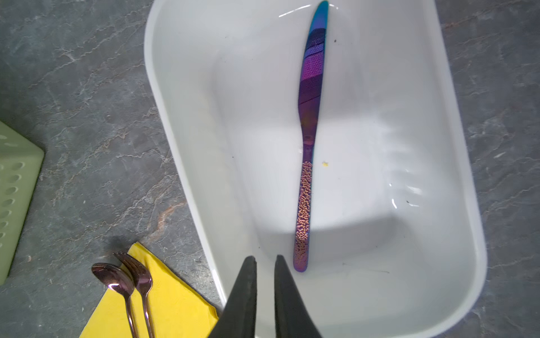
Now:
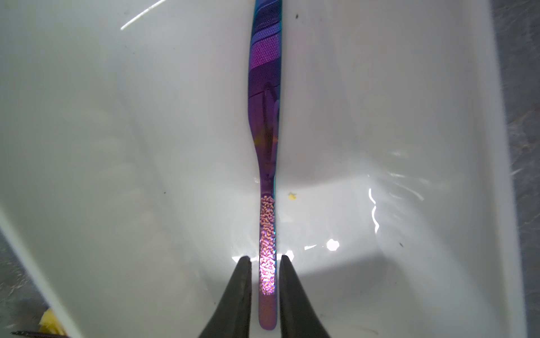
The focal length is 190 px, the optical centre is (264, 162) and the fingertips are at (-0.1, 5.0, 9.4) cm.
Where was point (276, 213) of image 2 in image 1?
[313, 175]
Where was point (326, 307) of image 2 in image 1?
[347, 256]
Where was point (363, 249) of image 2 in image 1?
[378, 210]
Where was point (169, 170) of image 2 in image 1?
[238, 140]
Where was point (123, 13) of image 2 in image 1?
[224, 37]
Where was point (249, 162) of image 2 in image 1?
[295, 138]
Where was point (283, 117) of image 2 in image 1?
[322, 106]
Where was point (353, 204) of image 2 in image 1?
[370, 173]
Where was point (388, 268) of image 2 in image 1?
[398, 226]
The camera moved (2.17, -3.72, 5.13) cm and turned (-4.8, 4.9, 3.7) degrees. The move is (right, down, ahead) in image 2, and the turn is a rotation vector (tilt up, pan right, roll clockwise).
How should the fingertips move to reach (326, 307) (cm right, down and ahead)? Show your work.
In image 1: (347, 256)
Lens distortion: small
Without the rotation = (347, 256) rotated by (4.8, -4.9, -3.7) degrees = (331, 230)
Parallax in y = 230 - 307 = -77 px
Pixels from centre = 230 - 162 = 68 px
Depth = (focal length * move down - pixels from centre * move ahead) / parallax = (190 * (-3.72) - 68 * 5.13) / (-77) = (-706.8 - 348.84) / (-77) = -1055.64 / (-77) = 13.7 cm
Right of the camera ~ 4.5 cm
Down from the camera ~ 9.8 cm
From the fingertips = (right, down, depth) - fingertips = (4.5, 9.8, 13.7) - (-0.1, 5.0, 9.4) = (4.6, 4.8, 4.3) cm
Between the fingers? no
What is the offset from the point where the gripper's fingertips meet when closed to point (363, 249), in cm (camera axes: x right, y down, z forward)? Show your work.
In image 1: (378, 210)
Lens distortion: small
Without the rotation = (378, 210) rotated by (4.8, -4.9, -3.7) degrees = (358, 185)
Parallax in y = 185 - 249 = -64 px
Pixels from centre = 185 - 162 = 23 px
Depth = (focal length * move down - pixels from centre * move ahead) / parallax = (190 * (-3.72) - 23 * 5.13) / (-64) = (-706.8 - 117.99) / (-64) = -824.79 / (-64) = 12.9 cm
Right of the camera ~ 6.7 cm
Down from the camera ~ 5.6 cm
From the fingertips = (right, down, depth) - fingertips = (6.7, 5.6, 12.9) - (-0.1, 5.0, 9.4) = (6.8, 0.6, 3.5) cm
Between the fingers? no
